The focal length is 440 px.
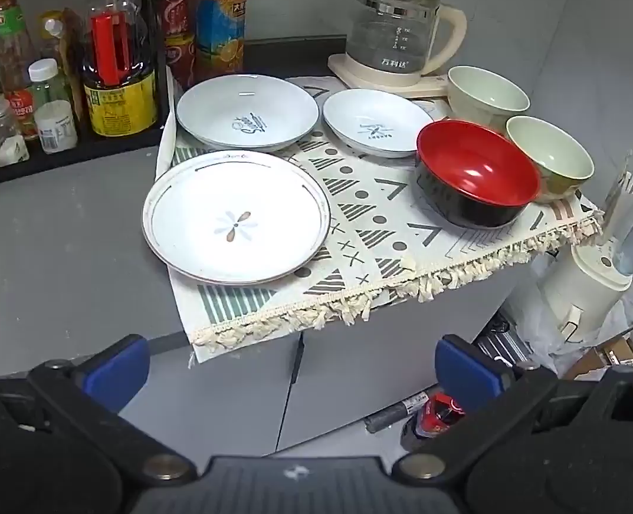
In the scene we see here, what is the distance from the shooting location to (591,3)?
890 millimetres

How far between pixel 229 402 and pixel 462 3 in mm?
939

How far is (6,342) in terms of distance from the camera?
343mm

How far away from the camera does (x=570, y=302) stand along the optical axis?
0.949m

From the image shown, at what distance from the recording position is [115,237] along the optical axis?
448 millimetres

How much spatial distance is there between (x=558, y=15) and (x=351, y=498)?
54.44 inches

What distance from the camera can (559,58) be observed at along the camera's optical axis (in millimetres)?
1068

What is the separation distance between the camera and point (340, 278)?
0.446 meters

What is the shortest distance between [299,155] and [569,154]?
0.422 meters

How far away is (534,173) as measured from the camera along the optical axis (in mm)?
491

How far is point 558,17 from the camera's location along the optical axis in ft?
3.278

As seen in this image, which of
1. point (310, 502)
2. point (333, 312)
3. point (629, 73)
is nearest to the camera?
point (310, 502)

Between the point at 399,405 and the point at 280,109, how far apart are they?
81.5 centimetres

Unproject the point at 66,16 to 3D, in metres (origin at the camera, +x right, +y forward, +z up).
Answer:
(-0.316, 0.430, 0.304)

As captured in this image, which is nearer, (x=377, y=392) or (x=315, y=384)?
(x=315, y=384)

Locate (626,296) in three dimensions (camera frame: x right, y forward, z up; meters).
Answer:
(0.887, 1.022, -0.126)

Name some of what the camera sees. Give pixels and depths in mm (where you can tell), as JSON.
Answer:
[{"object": "patterned cloth", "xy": [358, 247], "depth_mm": 477}, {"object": "glass kettle", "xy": [392, 29]}, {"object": "orange juice bottle", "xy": [222, 0], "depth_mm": 553}, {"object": "smaller plate", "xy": [374, 124], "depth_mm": 645}, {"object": "large flat plate", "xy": [236, 218], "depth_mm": 475}, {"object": "deep plate", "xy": [246, 111], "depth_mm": 622}]
